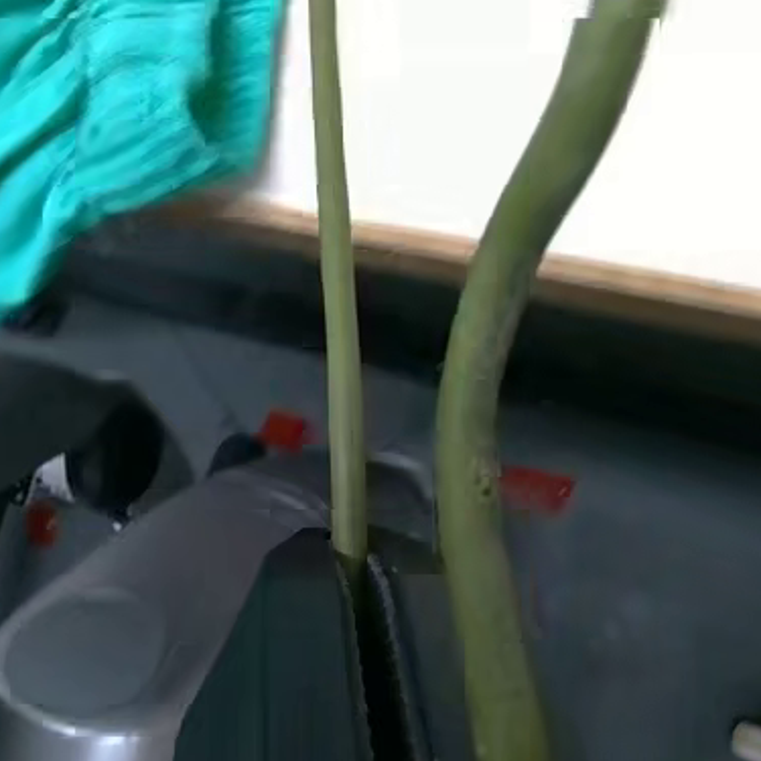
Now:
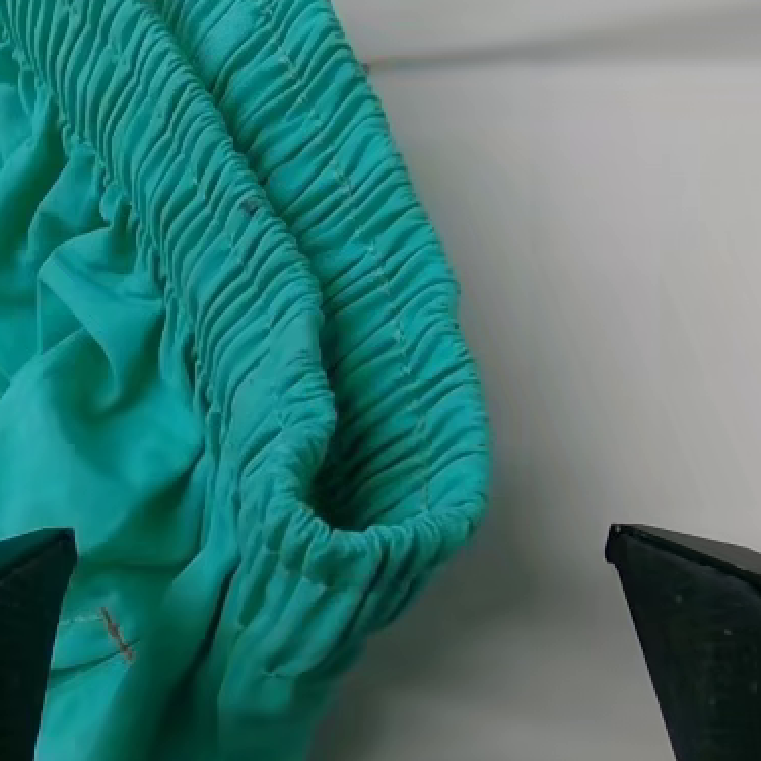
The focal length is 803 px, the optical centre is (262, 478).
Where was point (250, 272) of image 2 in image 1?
out of view
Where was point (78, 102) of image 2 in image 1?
out of view
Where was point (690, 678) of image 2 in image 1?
on the gripper
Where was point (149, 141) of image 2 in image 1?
out of view
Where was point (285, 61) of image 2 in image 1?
out of view
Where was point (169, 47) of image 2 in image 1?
out of view
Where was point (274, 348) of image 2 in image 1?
out of view
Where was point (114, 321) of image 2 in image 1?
out of view
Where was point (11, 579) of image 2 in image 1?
on the gripper
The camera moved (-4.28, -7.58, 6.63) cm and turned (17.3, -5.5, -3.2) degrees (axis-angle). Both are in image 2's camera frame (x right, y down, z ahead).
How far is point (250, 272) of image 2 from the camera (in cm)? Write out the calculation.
Match in image 1: out of view, so can't triangulate
Estimated depth ≈ 10.1 cm
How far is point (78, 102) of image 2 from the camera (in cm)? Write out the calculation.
Match in image 1: out of view, so can't triangulate
Estimated depth ≈ 13.2 cm
